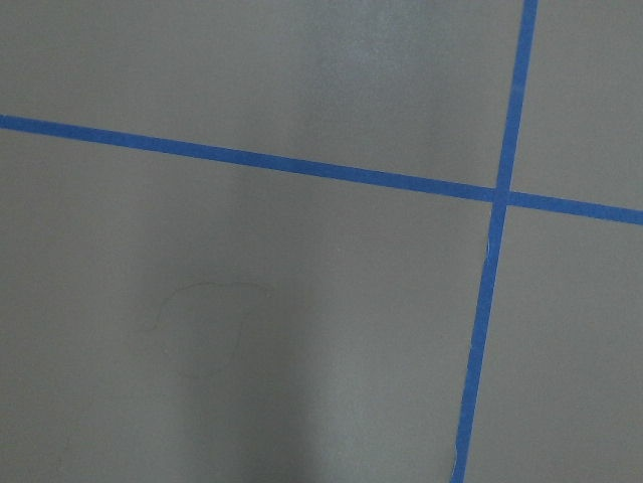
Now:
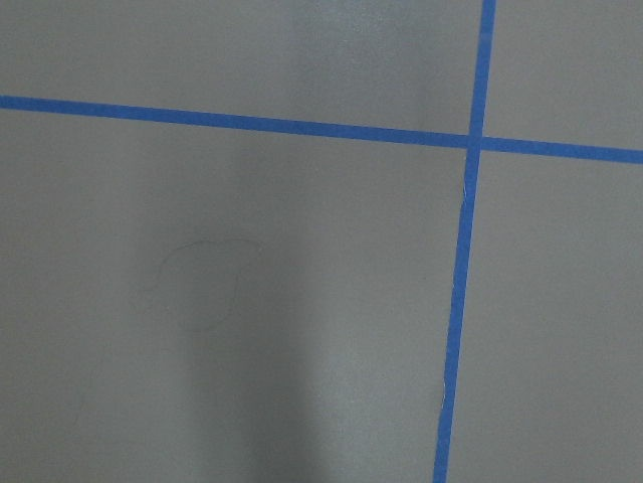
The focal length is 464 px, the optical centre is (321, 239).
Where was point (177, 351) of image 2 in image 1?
[174, 397]
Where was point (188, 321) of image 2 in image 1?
[187, 365]
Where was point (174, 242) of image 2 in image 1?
[176, 281]
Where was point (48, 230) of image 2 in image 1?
[46, 265]
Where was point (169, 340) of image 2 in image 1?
[167, 385]
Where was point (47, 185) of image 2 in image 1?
[48, 218]
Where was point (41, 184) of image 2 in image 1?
[42, 217]
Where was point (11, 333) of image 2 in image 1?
out of view
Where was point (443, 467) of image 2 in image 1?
out of view
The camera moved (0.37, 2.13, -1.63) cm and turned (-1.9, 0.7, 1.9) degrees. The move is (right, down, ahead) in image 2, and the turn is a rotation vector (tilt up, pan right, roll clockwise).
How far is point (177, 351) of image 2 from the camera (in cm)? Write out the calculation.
Match in image 1: (174, 397)
Lens distortion: small
Without the rotation = (174, 397) rotated by (1.9, -0.7, -1.9) degrees = (174, 385)
Shift in y = 385 - 351 = 34 px
Pixels from centre = 385 - 239 = 146 px
Depth = (focal length * move down - pixels from centre * move ahead) / shift = (464 * 2.13 - 146 * (-1.63)) / 34 = (988.32 - (-237.98)) / 34 = 1226.3 / 34 = 36.1 cm
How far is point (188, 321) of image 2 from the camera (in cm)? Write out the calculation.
Match in image 1: (187, 365)
Lens distortion: small
Without the rotation = (187, 365) rotated by (1.9, -0.7, -1.9) degrees = (186, 353)
Shift in y = 353 - 321 = 32 px
Pixels from centre = 353 - 239 = 114 px
Depth = (focal length * move down - pixels from centre * move ahead) / shift = (464 * 2.13 - 114 * (-1.63)) / 32 = (988.32 - (-185.82)) / 32 = 1174.14 / 32 = 36.7 cm
